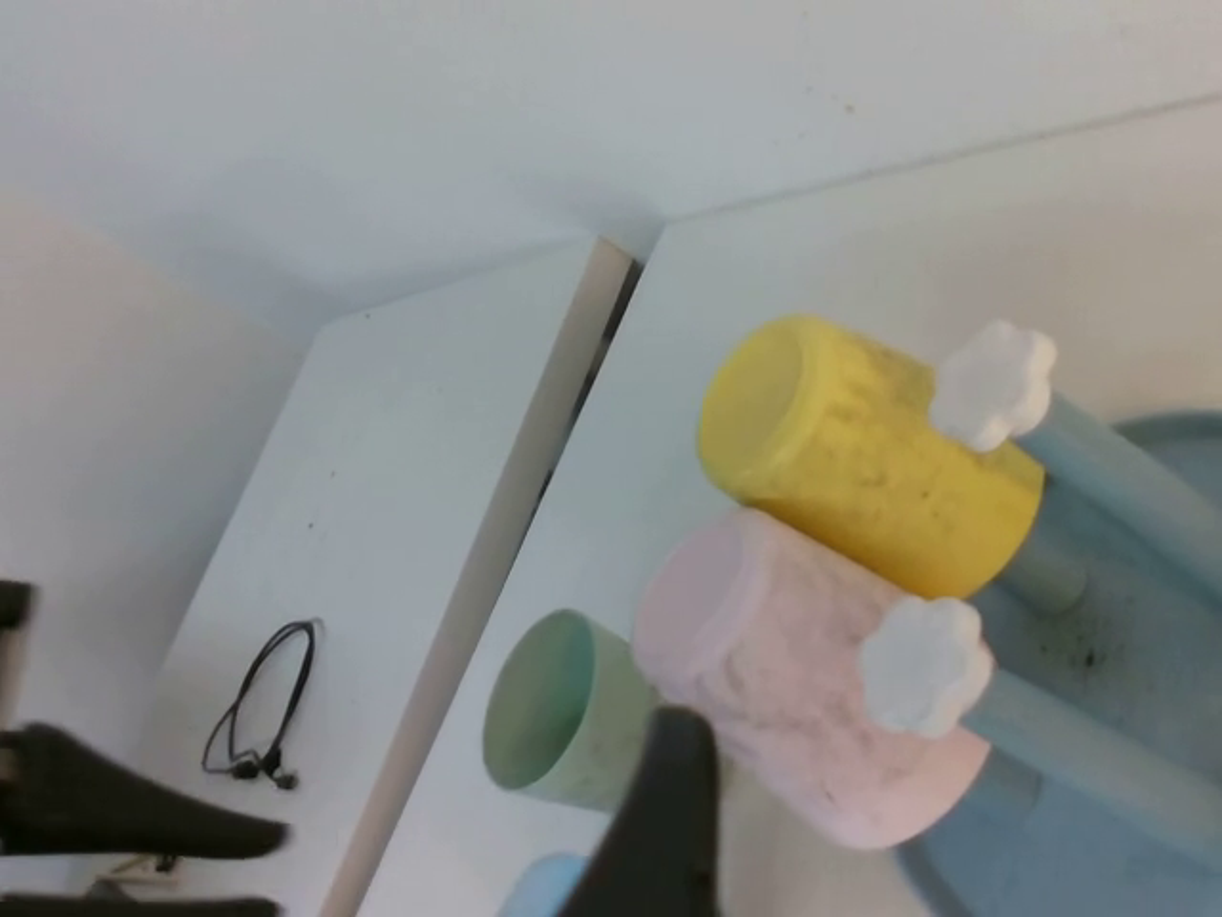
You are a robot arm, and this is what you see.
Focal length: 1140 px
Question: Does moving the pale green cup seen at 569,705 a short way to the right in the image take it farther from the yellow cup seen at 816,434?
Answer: no

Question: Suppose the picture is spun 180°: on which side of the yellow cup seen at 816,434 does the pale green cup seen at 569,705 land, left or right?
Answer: right

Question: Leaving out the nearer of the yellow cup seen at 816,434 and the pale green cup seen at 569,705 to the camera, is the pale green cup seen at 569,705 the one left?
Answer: yes

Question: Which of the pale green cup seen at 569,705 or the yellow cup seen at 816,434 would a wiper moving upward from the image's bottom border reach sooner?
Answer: the pale green cup

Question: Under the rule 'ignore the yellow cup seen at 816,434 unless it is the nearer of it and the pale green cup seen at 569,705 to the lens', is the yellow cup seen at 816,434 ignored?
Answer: no

